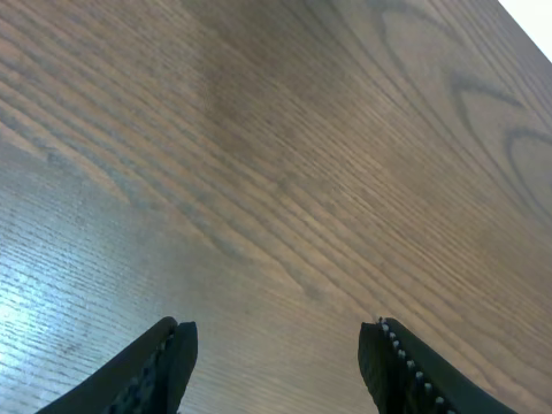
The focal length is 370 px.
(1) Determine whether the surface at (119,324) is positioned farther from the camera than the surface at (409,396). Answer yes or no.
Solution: yes
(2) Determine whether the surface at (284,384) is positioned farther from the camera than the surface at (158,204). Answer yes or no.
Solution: yes
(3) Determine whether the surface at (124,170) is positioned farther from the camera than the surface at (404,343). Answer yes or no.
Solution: yes
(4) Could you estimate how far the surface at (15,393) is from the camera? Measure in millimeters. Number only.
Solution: 255
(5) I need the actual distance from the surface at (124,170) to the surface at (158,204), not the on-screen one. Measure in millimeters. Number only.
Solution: 33
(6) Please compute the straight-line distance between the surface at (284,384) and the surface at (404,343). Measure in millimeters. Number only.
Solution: 280
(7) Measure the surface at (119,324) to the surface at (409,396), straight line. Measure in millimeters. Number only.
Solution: 249
